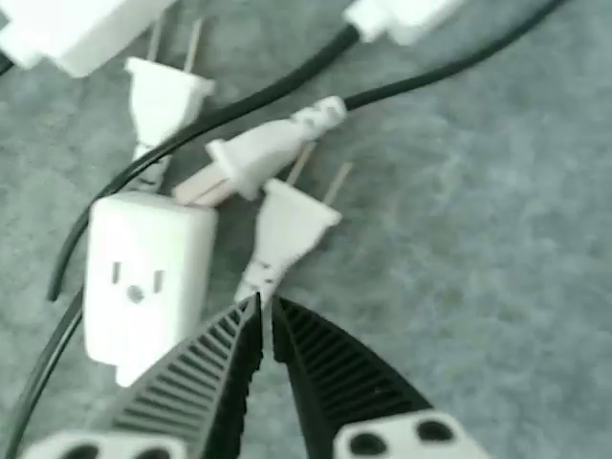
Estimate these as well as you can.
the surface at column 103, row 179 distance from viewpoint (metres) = 0.149
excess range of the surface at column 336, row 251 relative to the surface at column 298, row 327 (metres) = 0.037
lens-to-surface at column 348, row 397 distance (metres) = 0.086
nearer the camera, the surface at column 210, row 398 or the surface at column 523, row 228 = surface at column 210, row 398
